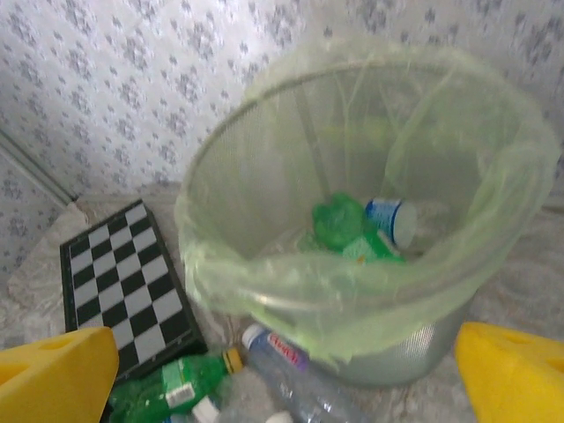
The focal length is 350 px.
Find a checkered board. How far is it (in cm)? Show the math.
Location: (122, 286)
Edges: (65, 320), (175, 274)
Size in pixels = sqrt((175 - 65)**2 + (320 - 274)**2) = 119 px
Physical size ~ 19.0 cm
Distance from the camera = focal length * physical size / size in pixels = 350 * 19.0 / 119 = 55.9 cm
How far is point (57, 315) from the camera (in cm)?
60.7
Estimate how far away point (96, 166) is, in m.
0.755
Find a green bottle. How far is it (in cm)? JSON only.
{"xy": [171, 391], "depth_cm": 40.6}
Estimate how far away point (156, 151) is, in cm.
66.9
